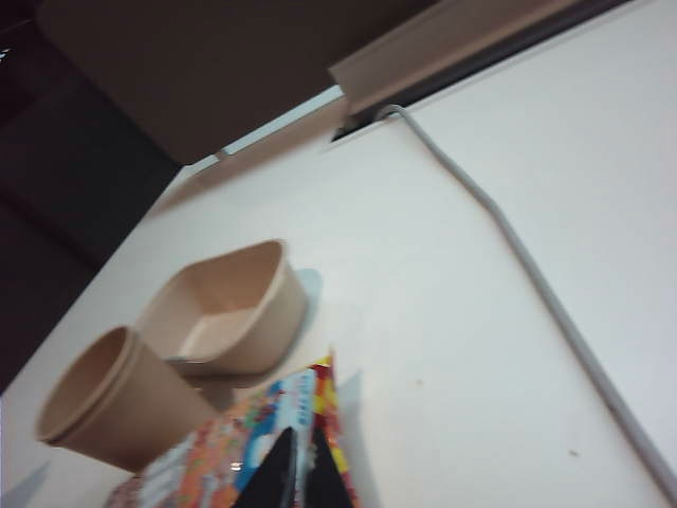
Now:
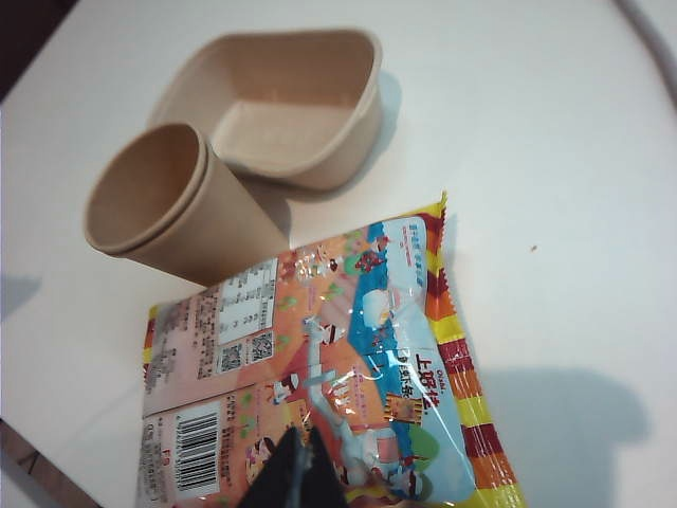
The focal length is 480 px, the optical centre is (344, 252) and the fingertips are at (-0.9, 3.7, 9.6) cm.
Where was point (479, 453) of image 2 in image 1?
out of view
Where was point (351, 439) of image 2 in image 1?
out of view
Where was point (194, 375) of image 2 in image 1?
out of view
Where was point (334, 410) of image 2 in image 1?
out of view
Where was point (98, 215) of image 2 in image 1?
[50, 413]
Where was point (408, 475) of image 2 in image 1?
out of view
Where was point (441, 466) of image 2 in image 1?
out of view
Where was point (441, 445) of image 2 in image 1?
out of view
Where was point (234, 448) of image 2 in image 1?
out of view
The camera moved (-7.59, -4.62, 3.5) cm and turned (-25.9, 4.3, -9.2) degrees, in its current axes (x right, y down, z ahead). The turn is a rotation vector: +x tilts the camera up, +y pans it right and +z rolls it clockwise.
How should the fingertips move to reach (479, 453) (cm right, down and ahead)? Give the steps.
In image 1: out of view, so can't triangulate
Depth by eye ≈ 17.8 cm
Right of the camera = (x − centre x) × depth ÷ focal length = (479 − 344) × 17.8 ÷ 480 = 5.0 cm
Down from the camera = (y − centre y) × depth ÷ focal length = (453 − 252) × 17.8 ÷ 480 = 7.5 cm
From the fingertips = (right, down, depth) − fingertips = (5.0, 7.5, 17.8) − (-0.9, 3.7, 9.6) = (5.9, 3.8, 8.2) cm
Would closing now pinch that exact spot? no
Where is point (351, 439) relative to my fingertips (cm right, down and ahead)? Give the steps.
In image 1: out of view, so can't triangulate
Depth by eye ≈ 17.9 cm
Right of the camera = (x − centre x) × depth ÷ focal length = (351 − 344) × 17.9 ÷ 480 = 0.3 cm
Down from the camera = (y − centre y) × depth ÷ focal length = (439 − 252) × 17.9 ÷ 480 = 7.0 cm
From the fingertips = (right, down, depth) − fingertips = (0.3, 7.0, 17.9) − (-0.9, 3.7, 9.6) = (1.2, 3.3, 8.3) cm
Would closing now pinch that exact spot? no
